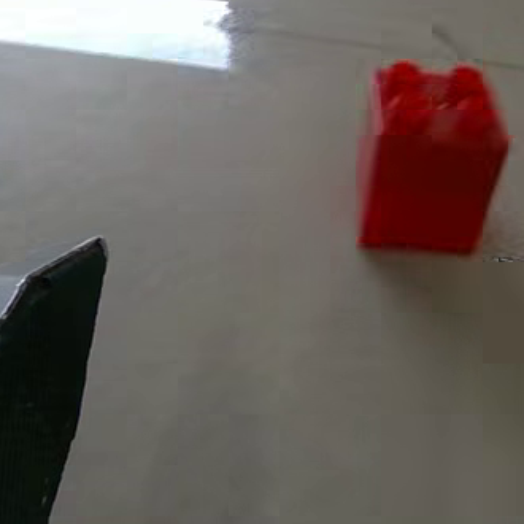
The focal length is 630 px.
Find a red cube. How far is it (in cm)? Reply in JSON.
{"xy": [435, 142], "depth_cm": 15.1}
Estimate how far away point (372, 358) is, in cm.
13.9
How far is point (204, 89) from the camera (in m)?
0.226
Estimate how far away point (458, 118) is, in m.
0.151
